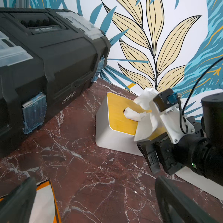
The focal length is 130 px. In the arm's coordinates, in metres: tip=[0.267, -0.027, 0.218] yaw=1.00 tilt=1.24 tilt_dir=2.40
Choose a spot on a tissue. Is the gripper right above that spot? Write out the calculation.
Tissue: at (145, 100)
Going straight down, the gripper lands at: (58, 205)
Offset right in the image ≈ 0.153 m
Offset up in the image ≈ 0.192 m
Image right, in the arm's axes = (cos(yaw), sin(yaw)) = (cos(1.00), sin(1.00)) = (0.540, 0.841)
Image up, in the arm's axes = (-sin(yaw), cos(yaw)) = (-0.841, 0.540)
Move = offset right × image right + offset up × image up = 0.153 × (0.540, 0.841) + 0.192 × (-0.841, 0.540) = (-0.079, 0.232) m
New position = tip + move = (0.267, -0.027) + (-0.079, 0.232) = (0.188, 0.205) m
Length of the move = √((-0.079)² + 0.232²) = 0.245 m
Lined up (within 0.02 m)? 0.245 ≥ 0.02, so no
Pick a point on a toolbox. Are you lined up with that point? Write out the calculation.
Toolbox: at (13, 67)
Going straight down, the gripper lands at: (58, 205)
Offset right in the image ≈ -0.108 m
Offset up in the image ≈ 0.131 m
Image right, in the arm's axes = (cos(yaw), sin(yaw)) = (cos(1.00), sin(1.00)) = (0.540, 0.841)
Image up, in the arm's axes = (-sin(yaw), cos(yaw)) = (-0.841, 0.540)
Move = offset right × image right + offset up × image up = -0.108 × (0.540, 0.841) + 0.131 × (-0.841, 0.540) = (-0.168, -0.020) m
New position = tip + move = (0.267, -0.027) + (-0.168, -0.020) = (0.099, -0.047) m
Length of the move = √((-0.168)² + (-0.020)²) = 0.169 m
Lined up (within 0.02 m)? 0.169 ≥ 0.02, so no
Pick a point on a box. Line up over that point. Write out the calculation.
Box: at (116, 117)
Going straight down, the gripper lands at: (58, 205)
Offset right in the image ≈ 0.113 m
Offset up in the image ≈ 0.177 m
Image right, in the arm's axes = (cos(yaw), sin(yaw)) = (cos(1.00), sin(1.00)) = (0.540, 0.841)
Image up, in the arm's axes = (-sin(yaw), cos(yaw)) = (-0.841, 0.540)
Move = offset right × image right + offset up × image up = 0.113 × (0.540, 0.841) + 0.177 × (-0.841, 0.540) = (-0.088, 0.191) m
New position = tip + move = (0.267, -0.027) + (-0.088, 0.191) = (0.179, 0.164) m
Length of the move = √((-0.088)² + 0.191²) = 0.210 m
Lined up before the move (within 0.02 m)? 0.210 ≥ 0.02, so no
